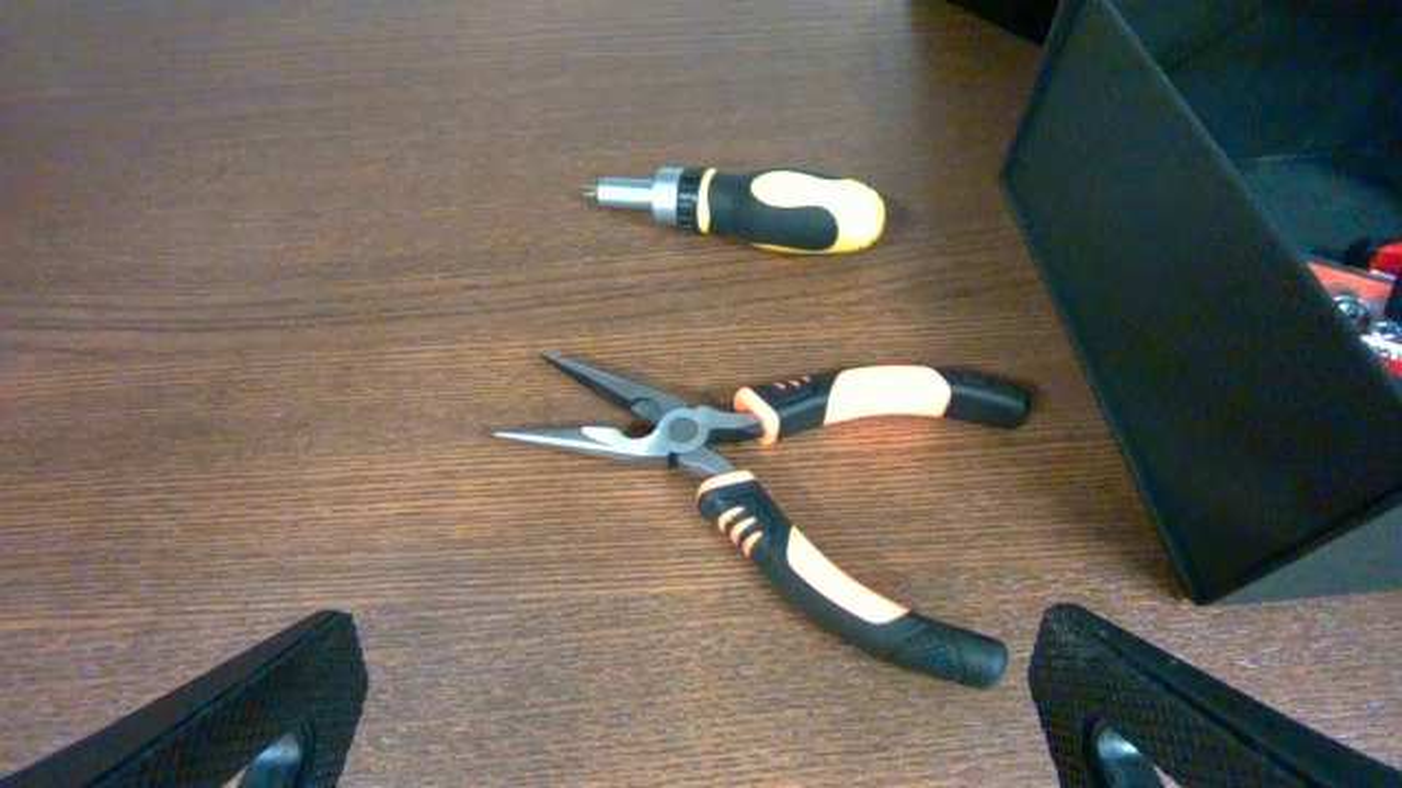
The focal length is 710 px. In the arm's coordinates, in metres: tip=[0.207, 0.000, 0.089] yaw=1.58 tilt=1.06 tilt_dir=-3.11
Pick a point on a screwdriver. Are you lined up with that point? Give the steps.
Screwdriver: pixel (800, 211)
Where the gripper would land if lowered straight down: (713, 756)
Gap right in the picture: about 0.031 m
Gap up in the picture: about 0.170 m
Picture right, in the arm's axes = (cos(yaw), sin(yaw)) = (cos(1.58), sin(1.58)) = (-0.009, 1.000)
Picture up, in the arm's axes = (-sin(yaw), cos(yaw)) = (-1.000, -0.009)
Move = gap right * picture right + gap up * picture up = 0.031 * (-0.009, 1.000) + 0.170 * (-1.000, -0.009) = (-0.170, 0.029) m
New position = tip + move = (0.207, 0.000) + (-0.170, 0.029) = (0.037, 0.029) m
Distance to move = sqrt((-0.170)^2 + 0.029^2) = 0.172 m
Lined up (within 0.02 m)? 0.172 >= 0.02, so no
